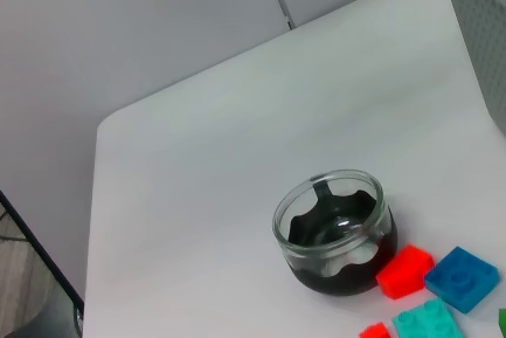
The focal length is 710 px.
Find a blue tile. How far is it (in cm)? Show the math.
Pixel: (461, 280)
Opposite edges: (443, 259), (482, 298)
Size in the image = sqrt((482 - 443)^2 + (298 - 259)^2) = 55 px
Real size ≈ 3.2 cm
Distance = focal length * real size / size in the image = 710 * 3.2 / 55 = 41.3 cm
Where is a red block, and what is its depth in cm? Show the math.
Pixel: (401, 277)
Opposite edges: (386, 295), (427, 253)
Size in the image = sqrt((427 - 386)^2 + (295 - 253)^2) = 59 px
Real size ≈ 3.5 cm
Distance = focal length * real size / size in the image = 710 * 3.5 / 59 = 42.1 cm
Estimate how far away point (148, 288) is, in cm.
52.8
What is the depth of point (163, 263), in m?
0.547
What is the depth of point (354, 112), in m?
0.623
